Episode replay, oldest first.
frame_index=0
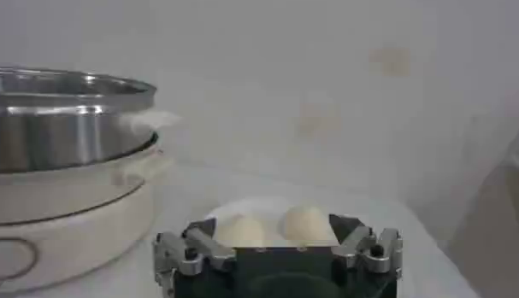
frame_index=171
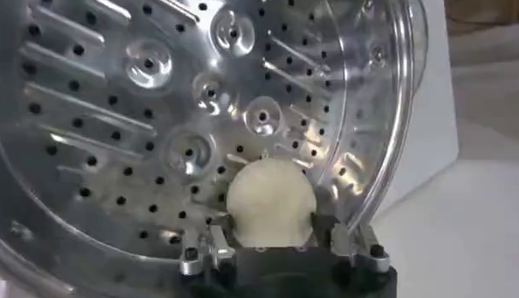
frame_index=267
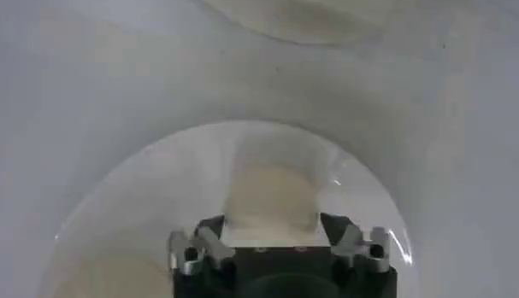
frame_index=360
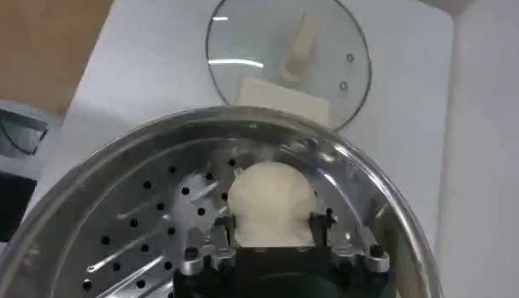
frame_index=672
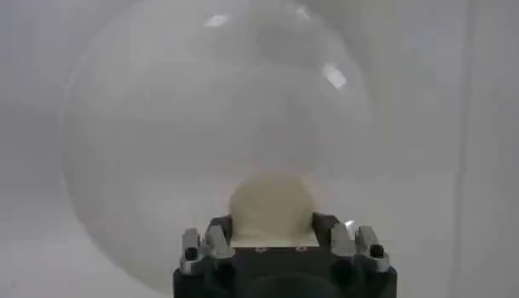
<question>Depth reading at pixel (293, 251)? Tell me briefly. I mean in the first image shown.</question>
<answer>It's roughly 0.129 m from the lens.</answer>
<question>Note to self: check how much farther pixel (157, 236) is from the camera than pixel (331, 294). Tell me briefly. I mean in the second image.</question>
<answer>Around 0.113 m, I think.</answer>
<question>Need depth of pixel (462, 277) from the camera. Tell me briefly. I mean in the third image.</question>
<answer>Estimated at 0.279 m.</answer>
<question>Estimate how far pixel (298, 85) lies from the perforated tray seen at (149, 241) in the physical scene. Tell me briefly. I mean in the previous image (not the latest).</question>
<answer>About 0.333 m, straight-line.</answer>
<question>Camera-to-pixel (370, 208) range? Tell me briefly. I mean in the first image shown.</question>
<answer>Looks like 0.628 m.</answer>
